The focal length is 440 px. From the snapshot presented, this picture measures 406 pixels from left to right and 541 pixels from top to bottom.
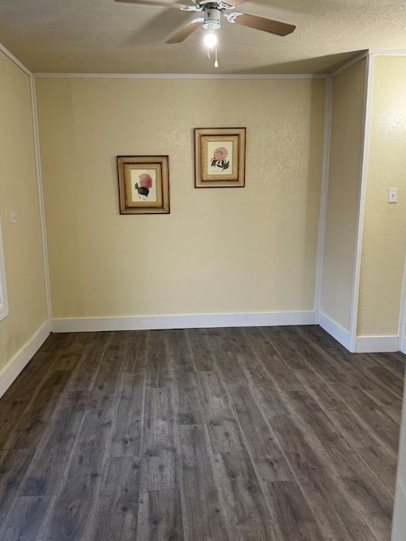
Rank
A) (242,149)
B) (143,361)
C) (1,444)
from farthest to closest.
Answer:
(242,149) → (143,361) → (1,444)

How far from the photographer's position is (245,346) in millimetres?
4096

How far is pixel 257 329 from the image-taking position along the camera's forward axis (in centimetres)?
460

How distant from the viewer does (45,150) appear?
4231mm

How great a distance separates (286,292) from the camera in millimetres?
4703

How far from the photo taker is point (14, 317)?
340 centimetres

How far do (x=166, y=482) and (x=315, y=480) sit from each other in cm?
75

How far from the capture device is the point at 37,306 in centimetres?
407

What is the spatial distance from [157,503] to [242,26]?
9.61 ft

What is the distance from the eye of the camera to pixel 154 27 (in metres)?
3.00

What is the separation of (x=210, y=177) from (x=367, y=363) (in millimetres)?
2272

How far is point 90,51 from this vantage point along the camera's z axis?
3.48 meters

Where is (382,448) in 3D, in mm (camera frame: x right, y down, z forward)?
(1014, 1006, 2471)

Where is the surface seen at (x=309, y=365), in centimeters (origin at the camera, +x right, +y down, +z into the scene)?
(90, 80, 368)

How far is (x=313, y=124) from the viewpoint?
446 centimetres

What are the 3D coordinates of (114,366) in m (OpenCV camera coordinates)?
(-0.75, 0.81, 3.62)

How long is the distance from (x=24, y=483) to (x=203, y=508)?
3.00 ft

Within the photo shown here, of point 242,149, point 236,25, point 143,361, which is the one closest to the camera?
point 236,25

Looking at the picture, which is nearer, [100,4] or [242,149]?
[100,4]

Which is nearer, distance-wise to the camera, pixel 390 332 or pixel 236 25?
pixel 236 25

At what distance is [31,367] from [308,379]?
2267 millimetres

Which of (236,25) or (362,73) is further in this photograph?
(362,73)

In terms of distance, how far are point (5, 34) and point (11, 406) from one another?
8.45 feet
